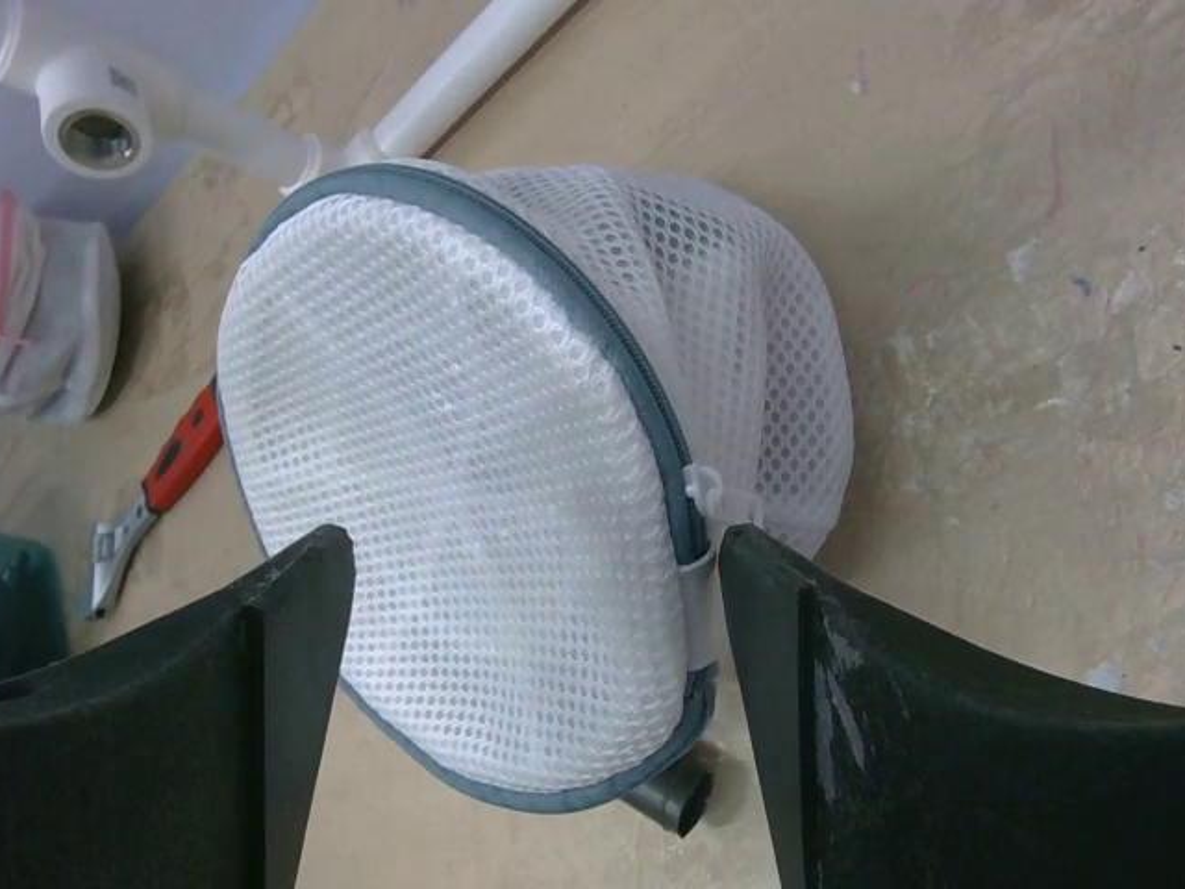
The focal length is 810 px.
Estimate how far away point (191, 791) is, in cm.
8.3
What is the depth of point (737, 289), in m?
0.19
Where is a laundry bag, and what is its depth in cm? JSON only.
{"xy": [532, 365], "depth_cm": 15.4}
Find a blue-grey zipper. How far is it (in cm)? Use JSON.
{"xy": [417, 186], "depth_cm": 16.0}
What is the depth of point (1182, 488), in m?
0.20
